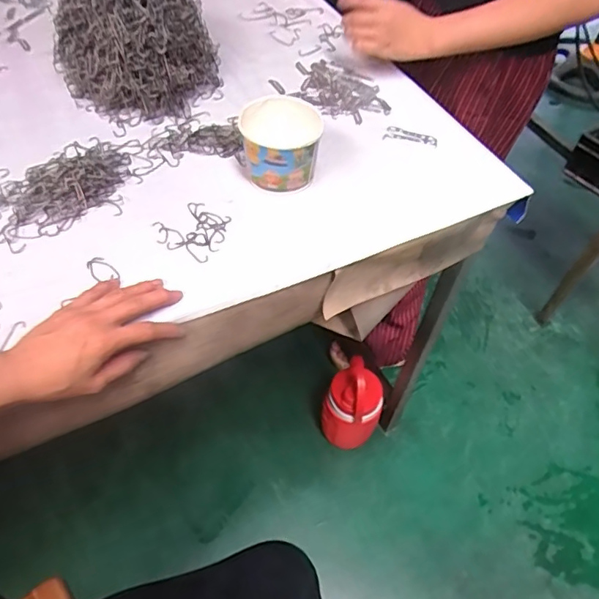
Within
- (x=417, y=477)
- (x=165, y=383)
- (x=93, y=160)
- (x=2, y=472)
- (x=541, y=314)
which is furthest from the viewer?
(x=541, y=314)

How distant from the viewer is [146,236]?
0.55 meters

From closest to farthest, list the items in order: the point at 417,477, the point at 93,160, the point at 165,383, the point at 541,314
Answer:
the point at 165,383
the point at 93,160
the point at 417,477
the point at 541,314

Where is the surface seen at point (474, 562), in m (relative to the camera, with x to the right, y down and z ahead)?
(0.362, 0.546, 1.082)

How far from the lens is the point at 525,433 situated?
125.1 centimetres

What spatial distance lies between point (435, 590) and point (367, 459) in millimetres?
293

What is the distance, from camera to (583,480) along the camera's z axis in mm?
1191

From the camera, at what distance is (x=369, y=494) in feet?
3.77

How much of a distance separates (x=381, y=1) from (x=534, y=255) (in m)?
1.13

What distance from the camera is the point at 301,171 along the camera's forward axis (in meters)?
0.58

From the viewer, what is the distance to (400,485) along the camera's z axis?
3.809 ft

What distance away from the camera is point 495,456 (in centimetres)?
122.0

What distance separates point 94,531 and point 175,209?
81.8 cm

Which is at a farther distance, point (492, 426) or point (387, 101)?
point (492, 426)

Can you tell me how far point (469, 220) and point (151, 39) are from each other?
1.409 ft

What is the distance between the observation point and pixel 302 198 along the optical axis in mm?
599

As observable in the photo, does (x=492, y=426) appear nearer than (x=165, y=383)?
No

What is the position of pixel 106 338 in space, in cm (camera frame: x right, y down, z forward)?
(-16.4, 3.3, 44.3)

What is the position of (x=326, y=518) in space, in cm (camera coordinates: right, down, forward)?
(5.8, 46.4, 110.7)

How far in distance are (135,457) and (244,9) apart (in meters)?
0.90

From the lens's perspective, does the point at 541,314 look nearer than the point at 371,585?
No

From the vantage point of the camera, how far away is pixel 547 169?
68.55 inches

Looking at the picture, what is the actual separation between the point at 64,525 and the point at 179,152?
83.6 centimetres
